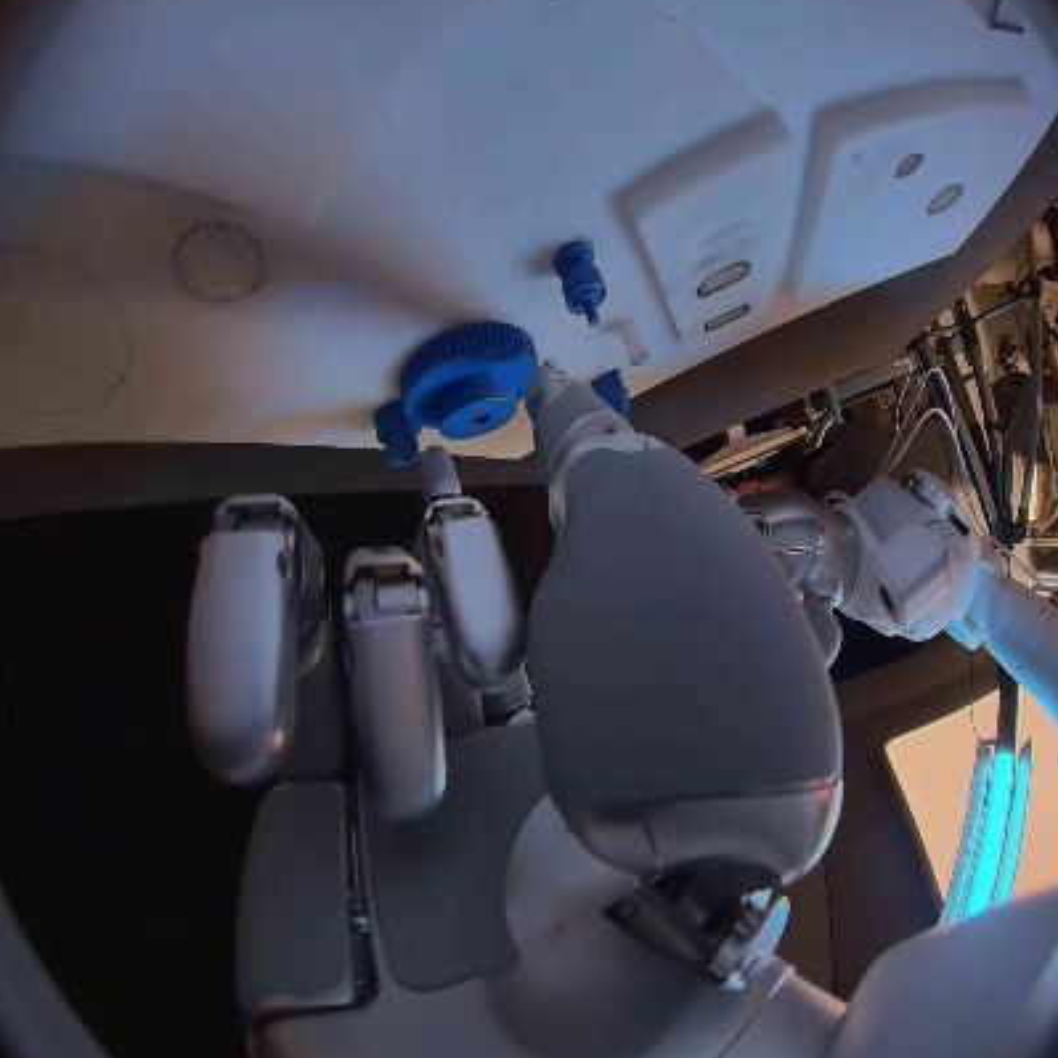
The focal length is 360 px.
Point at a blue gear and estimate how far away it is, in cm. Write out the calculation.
Position in the image: (462, 383)
Opposite edges: (405, 403), (535, 360)
Span in pixels = sqrt((535 - 405)^2 + (403 - 360)^2) = 137 px
Actual span ≈ 5.5 cm
Distance = focal length * actual span / span in pixels = 360 * 5.5 / 137 = 14.5 cm
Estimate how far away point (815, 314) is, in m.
0.197
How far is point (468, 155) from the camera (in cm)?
6.4
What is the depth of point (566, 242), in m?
0.101
